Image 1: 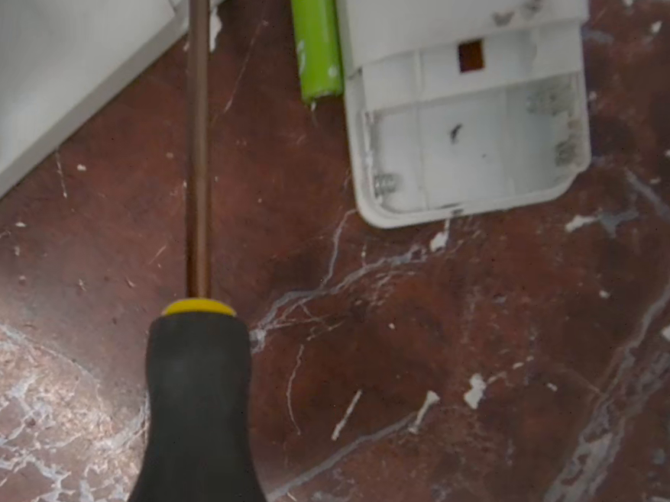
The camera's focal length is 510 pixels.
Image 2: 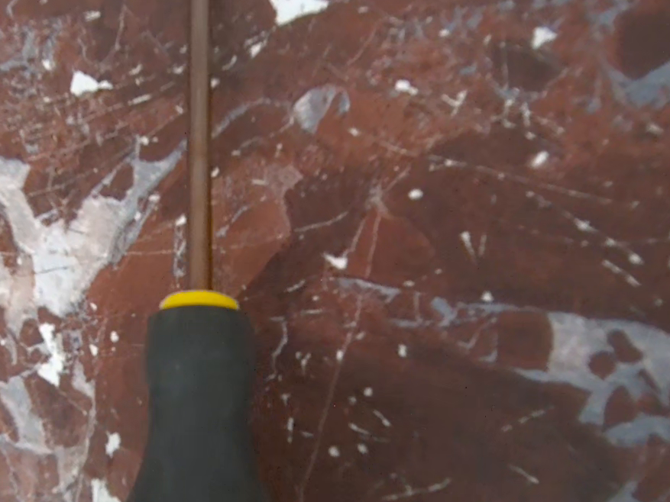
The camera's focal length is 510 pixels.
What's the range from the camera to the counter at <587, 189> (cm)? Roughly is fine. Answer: Around 13cm
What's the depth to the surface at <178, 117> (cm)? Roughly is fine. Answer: Around 11cm
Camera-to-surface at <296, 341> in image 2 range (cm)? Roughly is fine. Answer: Around 11cm
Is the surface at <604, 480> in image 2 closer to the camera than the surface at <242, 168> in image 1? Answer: Yes
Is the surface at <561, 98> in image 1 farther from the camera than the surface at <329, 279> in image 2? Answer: Yes
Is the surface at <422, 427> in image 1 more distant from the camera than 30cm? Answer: No
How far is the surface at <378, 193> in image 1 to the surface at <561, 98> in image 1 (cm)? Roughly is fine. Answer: Around 5cm
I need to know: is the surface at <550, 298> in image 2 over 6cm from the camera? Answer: Yes
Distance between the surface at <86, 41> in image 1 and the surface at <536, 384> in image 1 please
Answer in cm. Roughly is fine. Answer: Around 15cm
